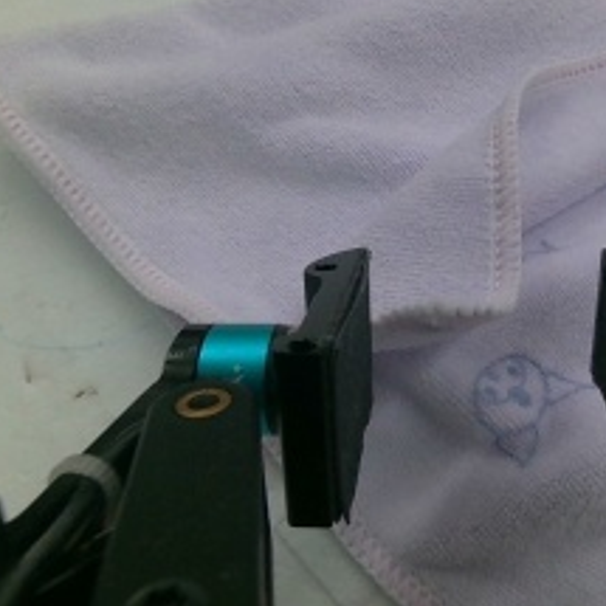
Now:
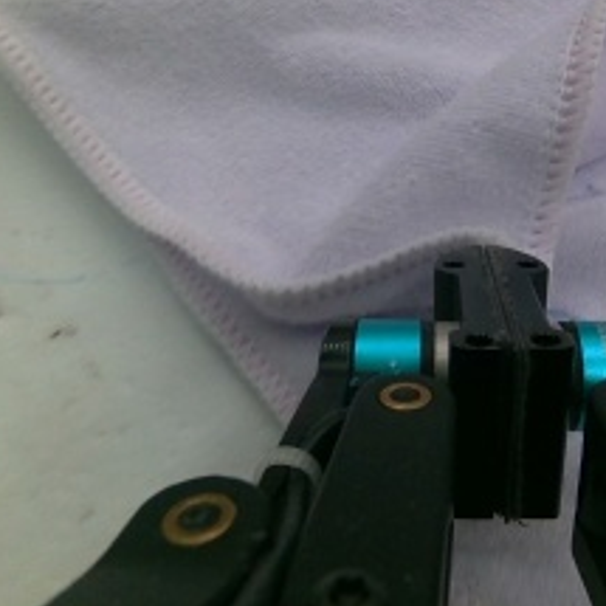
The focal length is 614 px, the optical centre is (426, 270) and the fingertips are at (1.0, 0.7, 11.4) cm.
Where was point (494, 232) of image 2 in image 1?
[459, 289]
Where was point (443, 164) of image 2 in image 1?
[409, 233]
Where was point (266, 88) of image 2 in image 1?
[256, 170]
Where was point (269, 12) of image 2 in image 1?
[257, 105]
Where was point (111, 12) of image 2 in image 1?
[121, 113]
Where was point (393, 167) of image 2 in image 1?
[368, 235]
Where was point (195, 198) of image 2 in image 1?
[198, 270]
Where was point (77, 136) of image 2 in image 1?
[95, 222]
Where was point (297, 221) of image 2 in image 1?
[287, 286]
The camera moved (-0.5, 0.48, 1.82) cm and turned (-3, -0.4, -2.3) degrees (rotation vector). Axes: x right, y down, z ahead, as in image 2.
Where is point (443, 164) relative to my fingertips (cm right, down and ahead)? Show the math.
In image 1: (409, 233)
Lens distortion: small
Corrected for the turn = (409, 233) rotated by (3, 0.4, 2.3) degrees = (415, 200)
Parallax in y = 200 - 164 = 36 px
Pixels from centre = 200 - 270 = -70 px
Depth = (focal length × move down - pixels from centre × move ahead) / parallax = (614 × 0.48 - (-70) × 1.82) / 36 = (294.72 - (-127.4)) / 36 = 422.12 / 36 = 11.7 cm
Right of the camera = (x - centre x) × depth / focal length = (443 - 426) × 11.7 / 614 = 0.3 cm
Down from the camera = (y - centre y) × depth / focal length = (164 - 270) × 11.7 / 614 = -2.0 cm
From the fingertips = (right, down, depth) - fingertips = (0.3, -2.0, 11.7) - (1.0, 0.7, 11.4) = (-0.7, -2.7, 0.3) cm
Between the fingers? no
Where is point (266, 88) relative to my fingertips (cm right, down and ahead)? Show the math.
In image 1: (256, 170)
Lens distortion: small
Corrected for the turn = (256, 170) rotated by (3, 0.4, 2.3) degrees = (264, 130)
Parallax in y = 130 - 88 = 42 px
Pixels from centre = 130 - 270 = -140 px
Depth = (focal length × move down - pixels from centre × move ahead) / parallax = (614 × 0.48 - (-140) × 1.82) / 42 = (294.72 - (-254.8)) / 42 = 549.52 / 42 = 13.1 cm
Right of the camera = (x - centre x) × depth / focal length = (266 - 426) × 13.1 / 614 = -3.4 cm
Down from the camera = (y - centre y) × depth / focal length = (88 - 270) × 13.1 / 614 = -3.9 cm
From the fingertips = (right, down, depth) - fingertips = (-3.4, -3.9, 13.1) - (1.0, 0.7, 11.4) = (-4.4, -4.6, 1.7) cm
Between the fingers? no
